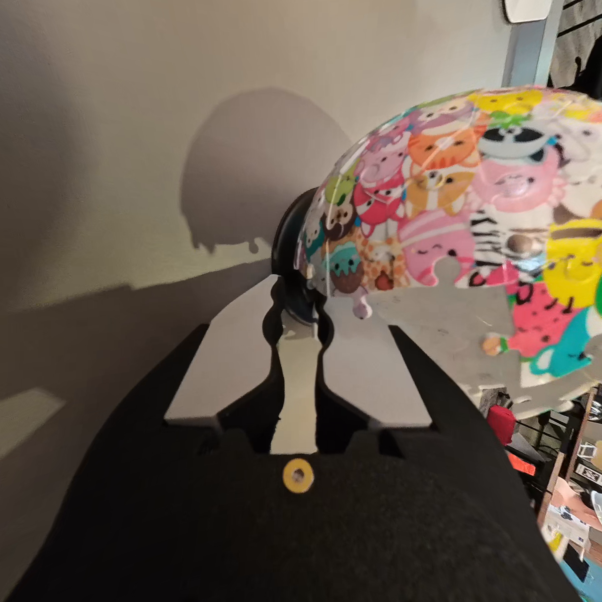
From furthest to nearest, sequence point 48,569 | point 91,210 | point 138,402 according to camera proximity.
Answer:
point 91,210 → point 138,402 → point 48,569

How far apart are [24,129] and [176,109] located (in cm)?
4.9

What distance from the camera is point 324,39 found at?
136 mm

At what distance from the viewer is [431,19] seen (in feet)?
0.616

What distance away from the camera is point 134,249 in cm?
10.1

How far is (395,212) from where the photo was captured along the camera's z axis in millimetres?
68

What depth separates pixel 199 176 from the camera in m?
0.111

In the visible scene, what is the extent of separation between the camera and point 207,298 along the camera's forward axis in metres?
0.123

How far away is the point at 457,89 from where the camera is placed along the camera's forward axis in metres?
0.228

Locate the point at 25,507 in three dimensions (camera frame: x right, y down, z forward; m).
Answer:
(-0.103, 0.077, 0.094)

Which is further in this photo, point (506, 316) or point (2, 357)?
point (2, 357)

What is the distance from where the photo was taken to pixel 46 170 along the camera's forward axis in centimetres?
8.2

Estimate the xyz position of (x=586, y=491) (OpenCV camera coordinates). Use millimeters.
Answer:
(2044, 1365, 1811)

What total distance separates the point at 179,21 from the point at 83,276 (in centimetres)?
10.3

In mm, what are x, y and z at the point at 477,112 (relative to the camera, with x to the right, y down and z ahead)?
(46, -50, 67)

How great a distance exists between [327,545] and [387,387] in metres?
0.039

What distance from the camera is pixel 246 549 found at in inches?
1.58

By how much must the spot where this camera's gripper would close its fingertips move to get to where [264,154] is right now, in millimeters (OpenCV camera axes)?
(-18, -63, -15)

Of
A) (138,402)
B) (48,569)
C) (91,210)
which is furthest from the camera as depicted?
(91,210)

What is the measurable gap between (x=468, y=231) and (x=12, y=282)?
0.444 feet

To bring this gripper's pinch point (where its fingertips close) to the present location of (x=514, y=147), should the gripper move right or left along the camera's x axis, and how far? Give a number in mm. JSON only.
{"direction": "right", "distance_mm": 50}

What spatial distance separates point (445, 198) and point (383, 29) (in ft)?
0.583

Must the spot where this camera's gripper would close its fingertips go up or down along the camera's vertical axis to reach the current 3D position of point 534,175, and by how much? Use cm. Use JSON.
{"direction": "up", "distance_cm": 1.7}

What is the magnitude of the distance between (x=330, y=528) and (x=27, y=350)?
0.364ft

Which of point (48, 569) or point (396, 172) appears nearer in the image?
point (48, 569)

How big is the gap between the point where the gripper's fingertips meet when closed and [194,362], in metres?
0.079
